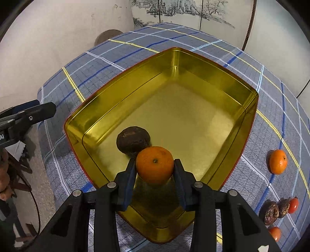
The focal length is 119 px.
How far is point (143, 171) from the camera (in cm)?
10.3
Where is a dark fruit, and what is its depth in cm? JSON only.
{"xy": [133, 139], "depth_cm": 12.7}
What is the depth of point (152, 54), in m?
0.261
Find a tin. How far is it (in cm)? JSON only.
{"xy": [120, 93], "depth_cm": 17.4}
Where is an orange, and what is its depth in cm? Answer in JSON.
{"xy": [155, 164], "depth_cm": 10.0}
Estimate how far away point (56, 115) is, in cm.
19.6
